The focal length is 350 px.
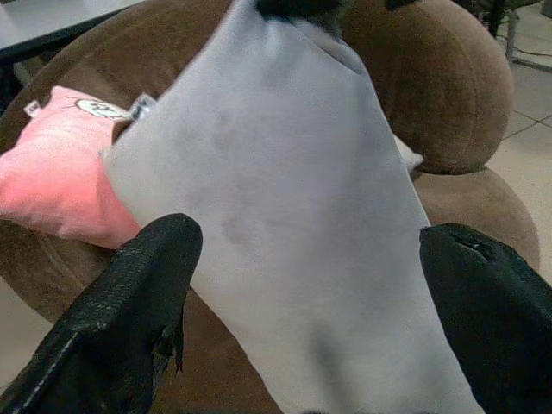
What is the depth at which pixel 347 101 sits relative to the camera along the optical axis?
0.233 meters

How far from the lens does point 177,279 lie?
0.275 ft

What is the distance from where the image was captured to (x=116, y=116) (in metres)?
0.481

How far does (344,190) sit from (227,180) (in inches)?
3.27

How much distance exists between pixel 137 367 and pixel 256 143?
0.187 metres

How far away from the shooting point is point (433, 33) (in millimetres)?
549

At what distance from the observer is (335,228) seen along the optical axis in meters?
0.250

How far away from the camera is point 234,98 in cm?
23.4

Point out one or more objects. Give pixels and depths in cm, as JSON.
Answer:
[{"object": "pillow", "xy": [293, 216], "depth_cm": 24.8}]

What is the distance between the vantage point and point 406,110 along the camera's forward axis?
0.611 metres

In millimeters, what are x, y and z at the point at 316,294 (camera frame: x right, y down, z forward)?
(28, 66, 265)

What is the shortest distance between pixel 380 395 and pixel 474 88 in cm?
48.7

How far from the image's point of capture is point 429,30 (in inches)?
21.67

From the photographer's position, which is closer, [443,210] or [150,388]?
[150,388]

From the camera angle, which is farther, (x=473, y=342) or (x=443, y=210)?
(x=443, y=210)

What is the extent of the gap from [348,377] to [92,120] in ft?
1.353

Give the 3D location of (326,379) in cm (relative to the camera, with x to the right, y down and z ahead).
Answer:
(3.8, 14.2, 28.8)

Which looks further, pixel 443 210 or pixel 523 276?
pixel 443 210
